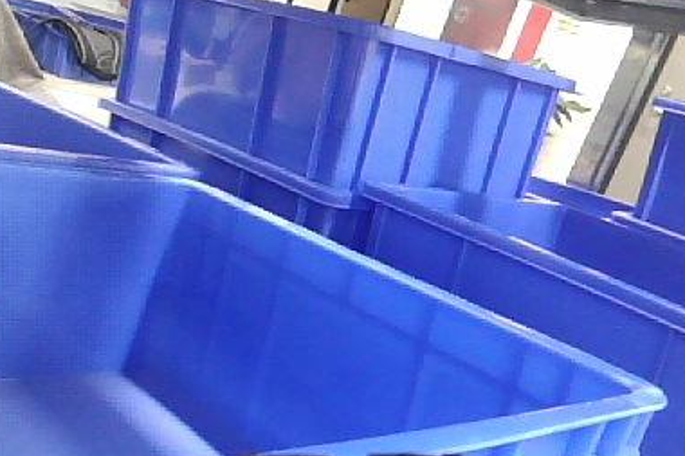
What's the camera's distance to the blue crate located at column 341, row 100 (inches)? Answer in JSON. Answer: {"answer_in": 32.3}
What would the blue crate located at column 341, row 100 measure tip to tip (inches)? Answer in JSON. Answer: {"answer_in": 18.9}
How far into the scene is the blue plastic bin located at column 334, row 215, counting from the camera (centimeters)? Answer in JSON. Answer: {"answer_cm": 83.5}
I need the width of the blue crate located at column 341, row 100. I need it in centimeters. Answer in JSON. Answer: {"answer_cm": 15.3}
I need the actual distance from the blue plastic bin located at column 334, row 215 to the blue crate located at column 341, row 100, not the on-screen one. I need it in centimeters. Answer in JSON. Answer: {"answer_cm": 10.7}
